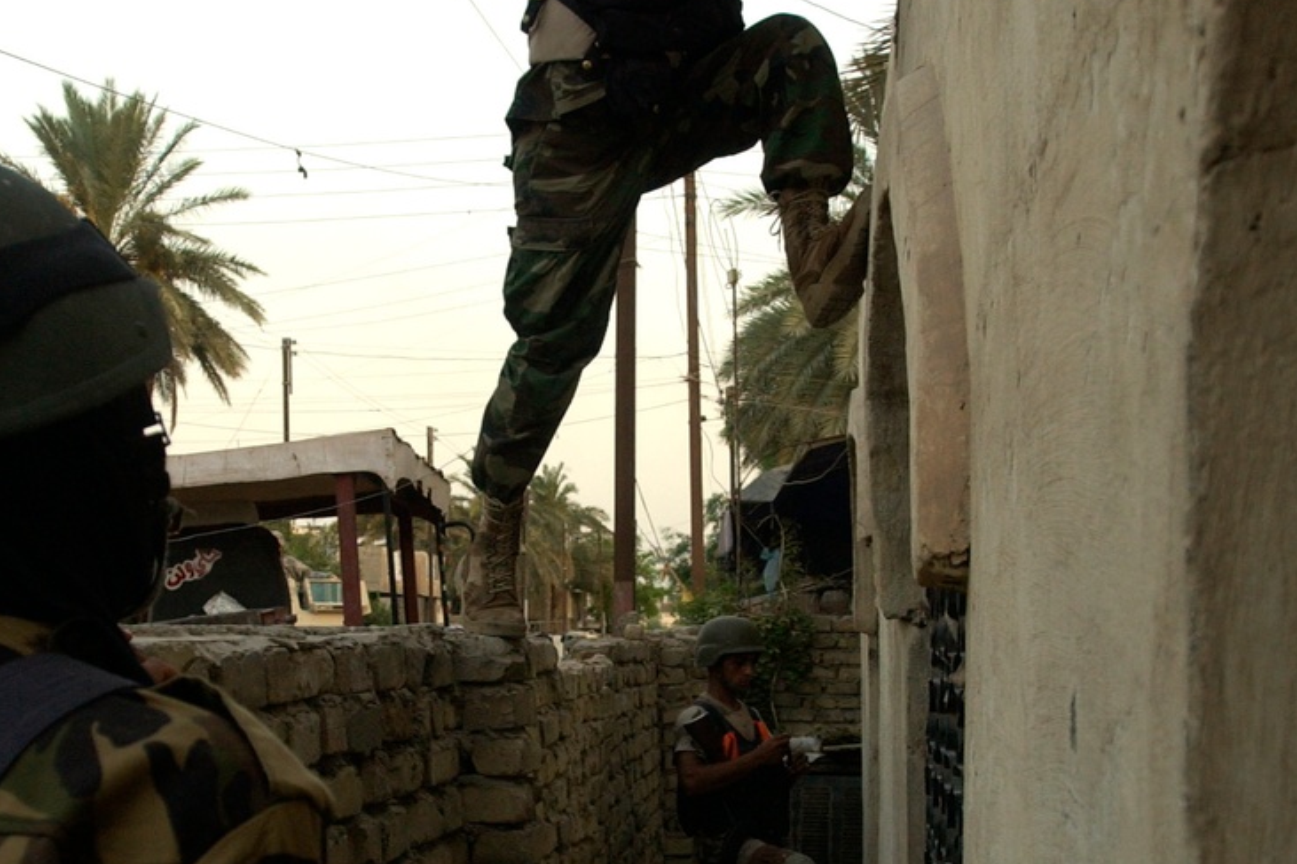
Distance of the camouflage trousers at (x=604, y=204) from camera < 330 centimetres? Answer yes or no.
No.

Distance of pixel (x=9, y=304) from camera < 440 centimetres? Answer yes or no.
Yes.

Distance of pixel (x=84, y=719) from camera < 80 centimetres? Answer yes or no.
No.

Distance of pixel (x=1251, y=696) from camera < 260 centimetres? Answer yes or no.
Yes.

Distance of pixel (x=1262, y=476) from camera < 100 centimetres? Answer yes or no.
No.

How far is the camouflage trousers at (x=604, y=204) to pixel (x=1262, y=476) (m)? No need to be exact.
2.90 metres

